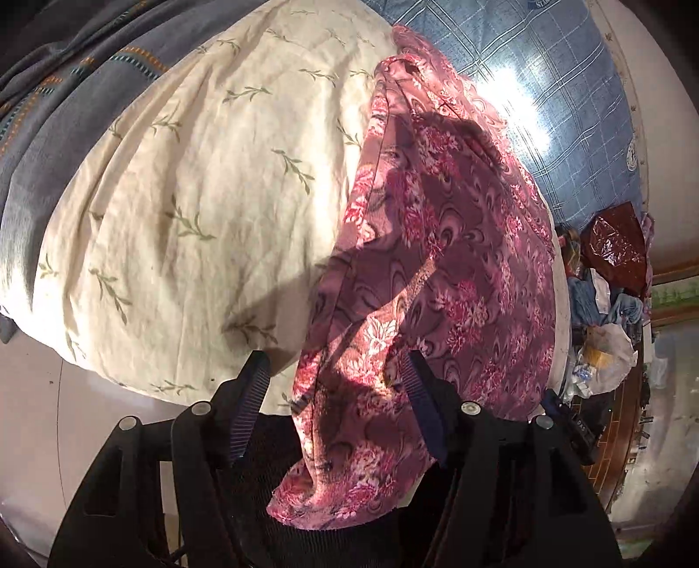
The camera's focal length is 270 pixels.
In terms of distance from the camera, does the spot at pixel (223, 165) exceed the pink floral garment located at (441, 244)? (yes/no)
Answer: No.
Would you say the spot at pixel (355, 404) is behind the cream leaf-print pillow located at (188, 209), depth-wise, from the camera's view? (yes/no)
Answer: Yes.
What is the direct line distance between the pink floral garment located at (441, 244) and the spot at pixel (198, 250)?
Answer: Roughly 141 millimeters.
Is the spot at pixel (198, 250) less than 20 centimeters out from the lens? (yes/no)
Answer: Yes.
